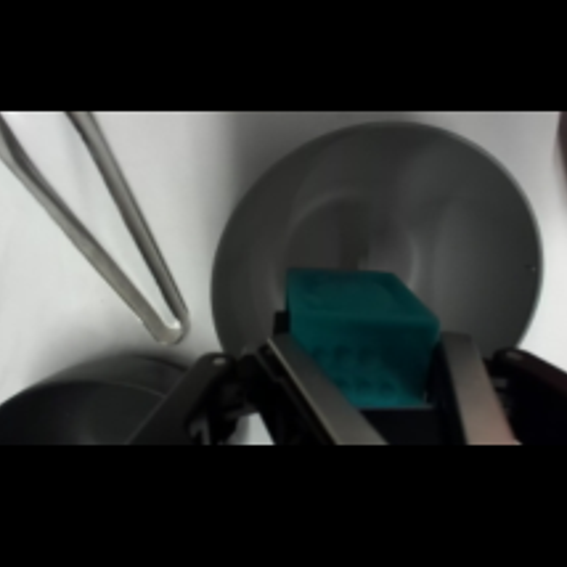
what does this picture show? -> a gripper holds a teal block over a round grey bowl on a white surface, with a bent metal piece and another dark round object nearby.
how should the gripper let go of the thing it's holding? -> lower it into the bowl before opening the jaws gently so it doesn't bounce out.
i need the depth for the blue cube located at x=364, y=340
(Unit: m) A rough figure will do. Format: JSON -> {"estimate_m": 0.12}
